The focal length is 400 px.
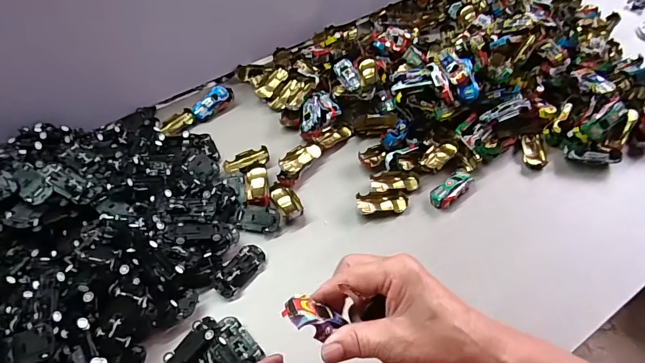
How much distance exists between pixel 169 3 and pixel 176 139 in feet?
2.455

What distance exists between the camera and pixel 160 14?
1.105 metres

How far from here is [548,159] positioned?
528mm

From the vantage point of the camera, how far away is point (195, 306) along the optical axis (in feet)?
1.375

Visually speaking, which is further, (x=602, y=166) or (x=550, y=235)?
(x=602, y=166)

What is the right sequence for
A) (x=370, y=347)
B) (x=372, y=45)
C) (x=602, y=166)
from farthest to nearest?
(x=372, y=45)
(x=602, y=166)
(x=370, y=347)

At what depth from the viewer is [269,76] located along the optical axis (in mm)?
642

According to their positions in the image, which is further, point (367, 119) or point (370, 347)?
point (367, 119)

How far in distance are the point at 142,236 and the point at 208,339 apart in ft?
0.416

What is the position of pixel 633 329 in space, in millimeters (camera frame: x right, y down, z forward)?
(844, 401, 1080)

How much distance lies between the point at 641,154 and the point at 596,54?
143 mm

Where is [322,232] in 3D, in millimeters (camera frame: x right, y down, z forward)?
(0, 61, 478)

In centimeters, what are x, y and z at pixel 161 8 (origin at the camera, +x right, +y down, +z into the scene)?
(-44.6, -47.7, 110.2)

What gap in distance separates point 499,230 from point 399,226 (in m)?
0.118

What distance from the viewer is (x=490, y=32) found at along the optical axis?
0.606 m

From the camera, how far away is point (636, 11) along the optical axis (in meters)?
0.698

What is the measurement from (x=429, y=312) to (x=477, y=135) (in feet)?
1.113

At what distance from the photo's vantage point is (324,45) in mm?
646

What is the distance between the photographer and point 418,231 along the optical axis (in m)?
0.479

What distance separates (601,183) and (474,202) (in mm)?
158

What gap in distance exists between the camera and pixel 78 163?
1.650 ft

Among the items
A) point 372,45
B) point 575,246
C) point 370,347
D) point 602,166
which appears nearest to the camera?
point 370,347

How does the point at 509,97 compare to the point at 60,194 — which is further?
the point at 509,97
